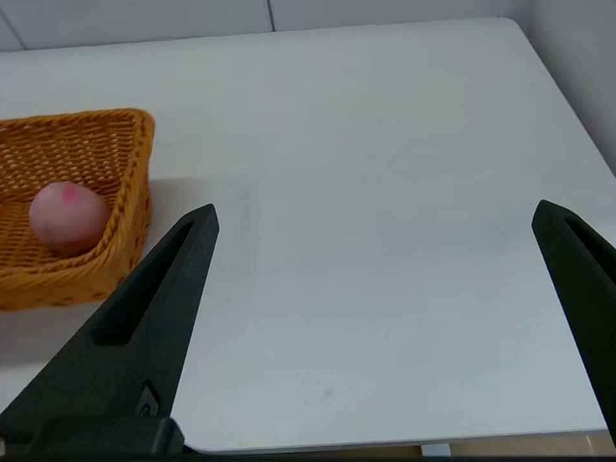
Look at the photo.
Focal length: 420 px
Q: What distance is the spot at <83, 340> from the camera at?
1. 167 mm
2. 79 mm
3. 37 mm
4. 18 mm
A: 2
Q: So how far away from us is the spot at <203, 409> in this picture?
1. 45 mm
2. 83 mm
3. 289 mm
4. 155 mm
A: 3
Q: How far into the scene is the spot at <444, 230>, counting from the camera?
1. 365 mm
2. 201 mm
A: 1
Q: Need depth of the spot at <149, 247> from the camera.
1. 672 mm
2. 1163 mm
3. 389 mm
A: 3
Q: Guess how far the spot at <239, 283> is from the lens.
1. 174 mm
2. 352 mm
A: 2
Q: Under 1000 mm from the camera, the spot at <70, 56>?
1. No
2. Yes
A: 2
